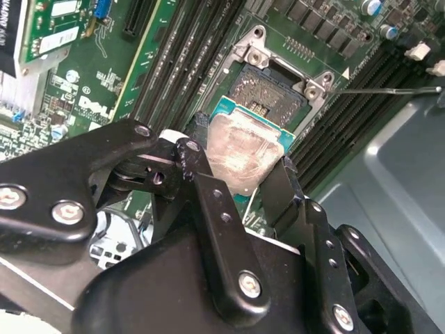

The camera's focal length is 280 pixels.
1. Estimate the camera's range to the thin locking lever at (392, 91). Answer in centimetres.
about 19 cm
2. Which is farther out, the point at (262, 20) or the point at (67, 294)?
the point at (262, 20)
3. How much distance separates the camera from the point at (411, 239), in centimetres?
about 16 cm
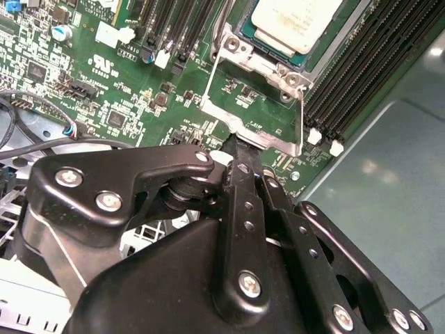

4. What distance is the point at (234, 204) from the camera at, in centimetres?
about 9 cm
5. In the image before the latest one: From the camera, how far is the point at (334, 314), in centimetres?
about 7 cm
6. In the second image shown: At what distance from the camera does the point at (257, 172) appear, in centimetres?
about 13 cm
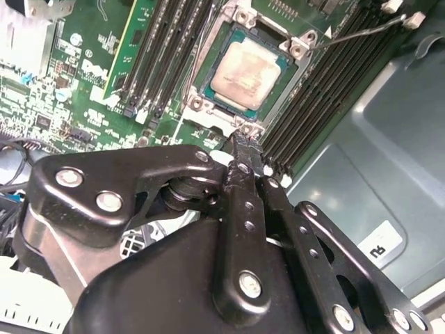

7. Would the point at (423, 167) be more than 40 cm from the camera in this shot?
no
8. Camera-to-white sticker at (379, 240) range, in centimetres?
about 16 cm
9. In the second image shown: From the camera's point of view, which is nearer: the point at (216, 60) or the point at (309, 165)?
the point at (216, 60)
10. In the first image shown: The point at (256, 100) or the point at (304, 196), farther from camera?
the point at (256, 100)
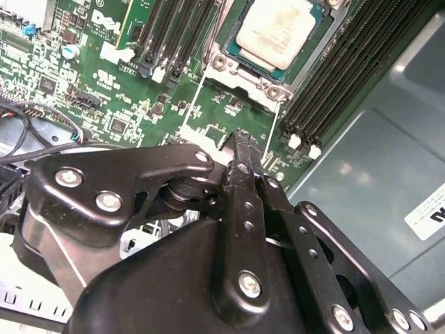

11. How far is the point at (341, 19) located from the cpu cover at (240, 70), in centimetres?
about 8 cm
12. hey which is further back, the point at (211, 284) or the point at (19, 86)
the point at (19, 86)
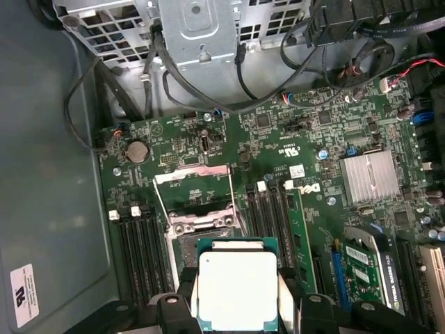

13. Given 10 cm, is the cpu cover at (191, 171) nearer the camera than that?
no
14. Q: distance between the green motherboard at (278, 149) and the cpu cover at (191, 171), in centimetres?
about 9 cm
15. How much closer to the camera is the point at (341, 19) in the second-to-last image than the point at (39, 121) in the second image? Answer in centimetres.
3 cm
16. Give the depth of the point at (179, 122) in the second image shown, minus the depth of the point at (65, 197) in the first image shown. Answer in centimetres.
14 cm
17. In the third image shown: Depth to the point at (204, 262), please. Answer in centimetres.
about 7 cm
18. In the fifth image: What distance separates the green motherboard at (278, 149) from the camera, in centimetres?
about 26 cm
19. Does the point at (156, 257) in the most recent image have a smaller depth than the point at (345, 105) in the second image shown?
no
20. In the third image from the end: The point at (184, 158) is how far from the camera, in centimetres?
about 11 cm
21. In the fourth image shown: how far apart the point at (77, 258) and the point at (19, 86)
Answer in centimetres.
about 21 cm
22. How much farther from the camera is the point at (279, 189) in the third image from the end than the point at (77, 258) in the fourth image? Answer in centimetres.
6 cm
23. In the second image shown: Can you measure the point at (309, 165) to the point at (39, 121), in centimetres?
about 22 cm
